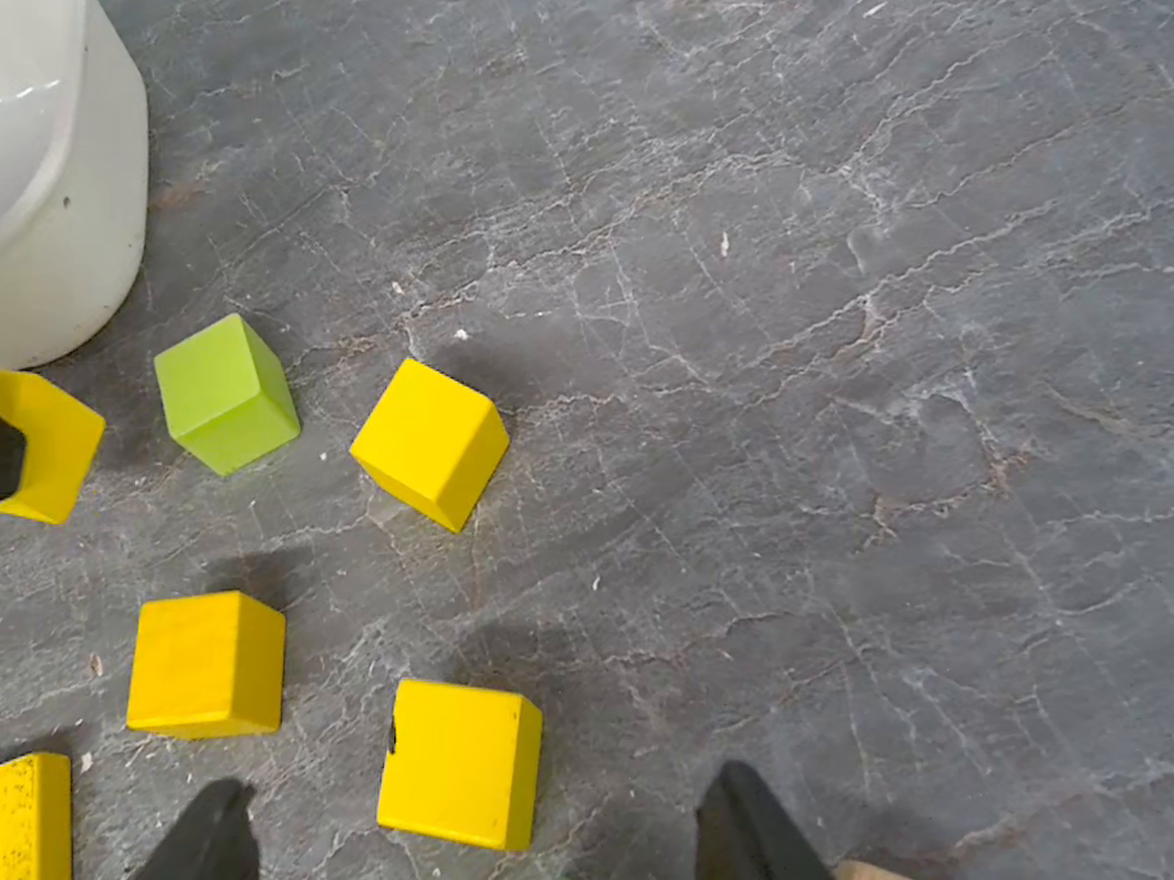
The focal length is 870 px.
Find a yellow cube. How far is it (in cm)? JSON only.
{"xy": [206, 643], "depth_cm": 22.6}
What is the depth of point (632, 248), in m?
0.28
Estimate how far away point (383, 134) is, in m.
0.33
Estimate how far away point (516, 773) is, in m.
0.19
